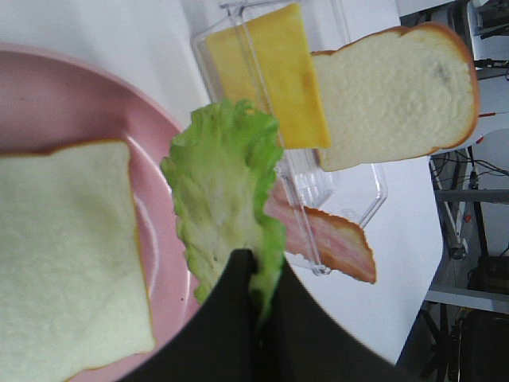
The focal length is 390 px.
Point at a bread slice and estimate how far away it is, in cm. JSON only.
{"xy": [400, 89], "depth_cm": 30.0}
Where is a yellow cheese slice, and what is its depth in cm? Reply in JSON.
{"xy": [278, 35], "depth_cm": 21.8}
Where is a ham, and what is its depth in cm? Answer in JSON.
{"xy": [345, 251], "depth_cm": 24.5}
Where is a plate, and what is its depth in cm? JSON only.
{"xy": [60, 101], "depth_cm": 18.1}
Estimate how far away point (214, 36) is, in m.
0.252
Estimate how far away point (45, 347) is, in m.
0.158
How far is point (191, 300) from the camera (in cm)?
23.3
